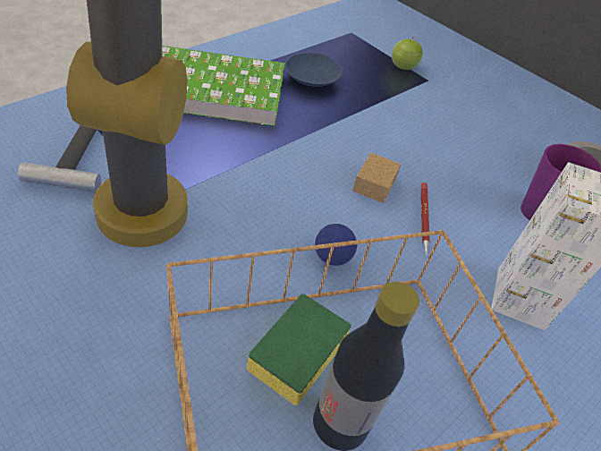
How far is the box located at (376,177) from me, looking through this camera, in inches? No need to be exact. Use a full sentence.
The box located at (376,177) sits 32 in from the camera.

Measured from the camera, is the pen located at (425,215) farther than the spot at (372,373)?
yep

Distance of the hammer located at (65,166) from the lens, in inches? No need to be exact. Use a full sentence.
The hammer located at (65,166) appears at a camera distance of 30 in.

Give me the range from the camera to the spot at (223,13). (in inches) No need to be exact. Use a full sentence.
By my estimate, the spot at (223,13) is 101 in from the camera.

